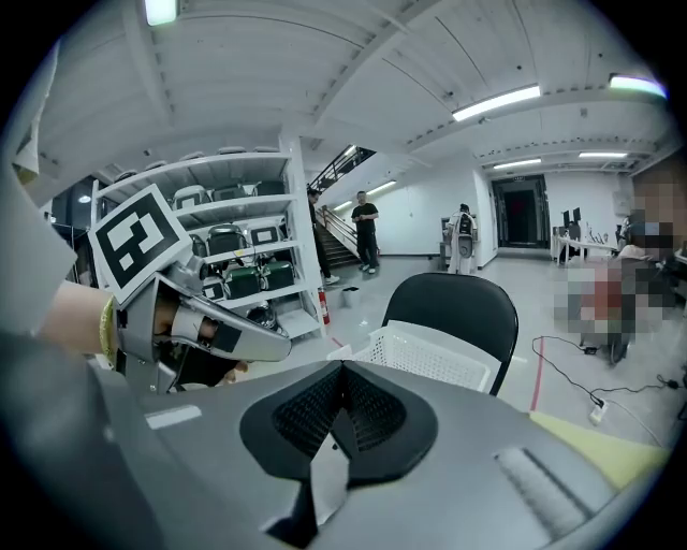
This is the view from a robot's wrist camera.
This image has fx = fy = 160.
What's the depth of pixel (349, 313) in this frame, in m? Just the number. 2.189
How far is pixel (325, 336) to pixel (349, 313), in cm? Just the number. 59.8
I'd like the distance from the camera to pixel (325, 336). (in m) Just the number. 1.678
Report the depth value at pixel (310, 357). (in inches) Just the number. 54.2
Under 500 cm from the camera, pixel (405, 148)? yep
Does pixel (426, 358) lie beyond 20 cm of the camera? yep
